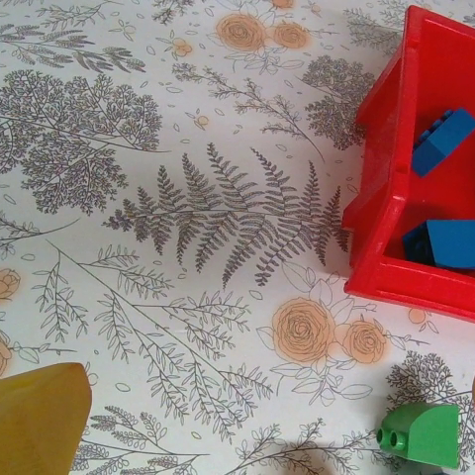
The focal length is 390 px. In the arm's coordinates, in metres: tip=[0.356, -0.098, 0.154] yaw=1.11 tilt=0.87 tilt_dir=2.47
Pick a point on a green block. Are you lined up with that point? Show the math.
Green block: at (419, 431)
Where the gripper would land, going straight down: (222, 390)
Error right in the picture ≈ 0.100 m
Error up in the picture ≈ -0.022 m
Picture right, in the arm's axes = (cos(yaw), sin(yaw)) = (cos(1.11), sin(1.11)) = (0.445, 0.896)
Picture up, in the arm's axes = (-sin(yaw), cos(yaw)) = (-0.896, 0.445)
Move = error right × picture right + error up × picture up = 0.100 × (0.445, 0.896) + (-0.022) × (-0.896, 0.445) = (0.064, 0.080) m
Target = tip + move = (0.356, -0.098) + (0.064, 0.080) = (0.420, -0.018) m
Length of the move = √(0.064² + 0.080²) = 0.102 m
Lined up (within 0.02 m)? 0.102 ≥ 0.02, so no
